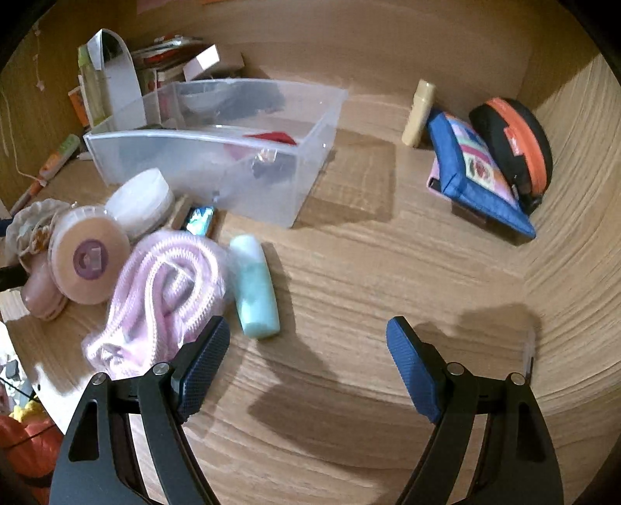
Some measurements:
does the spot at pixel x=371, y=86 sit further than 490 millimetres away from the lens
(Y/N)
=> N
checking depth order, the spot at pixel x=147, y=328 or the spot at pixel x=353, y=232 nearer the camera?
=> the spot at pixel x=147, y=328
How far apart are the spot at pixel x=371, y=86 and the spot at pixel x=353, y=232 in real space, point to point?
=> 259 millimetres
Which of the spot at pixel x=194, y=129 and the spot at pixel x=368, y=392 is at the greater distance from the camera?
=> the spot at pixel x=194, y=129
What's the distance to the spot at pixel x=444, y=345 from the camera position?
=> 137 millimetres
